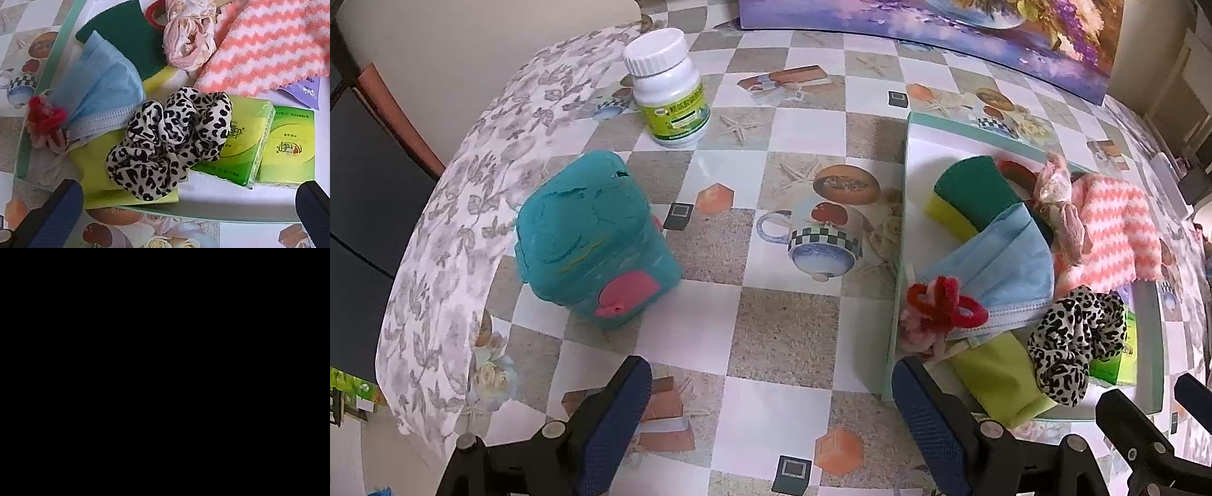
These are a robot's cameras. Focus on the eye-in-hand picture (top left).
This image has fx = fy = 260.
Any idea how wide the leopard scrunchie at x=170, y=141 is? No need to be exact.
55 millimetres.

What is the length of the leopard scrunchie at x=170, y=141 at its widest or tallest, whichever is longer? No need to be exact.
94 millimetres.

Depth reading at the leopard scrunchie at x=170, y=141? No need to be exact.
168 millimetres.

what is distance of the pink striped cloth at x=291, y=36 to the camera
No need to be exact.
226 millimetres.

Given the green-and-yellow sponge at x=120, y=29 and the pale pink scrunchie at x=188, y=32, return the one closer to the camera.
The pale pink scrunchie.

